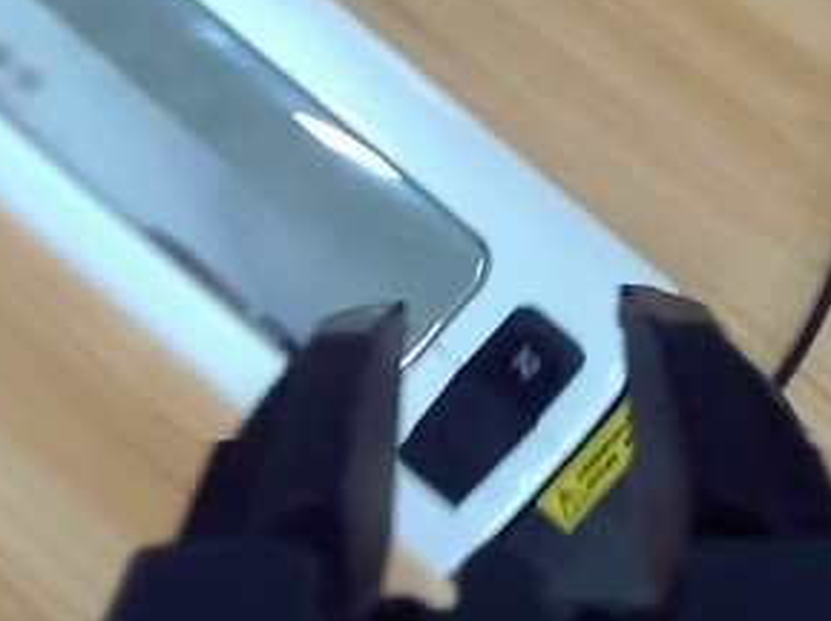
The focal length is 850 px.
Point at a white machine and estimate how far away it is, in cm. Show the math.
Position in the image: (99, 44)
Edges: (105, 293), (343, 8)
Apparent size = √((343 − 105)² + (293 − 8)²) = 371 px
Physical size ≈ 9.0 cm
Depth = focal length × physical size ÷ apparent size = 850 × 9.0 ÷ 371 = 20.6 cm
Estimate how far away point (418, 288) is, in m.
0.189
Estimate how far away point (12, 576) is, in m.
0.420
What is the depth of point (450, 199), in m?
0.194
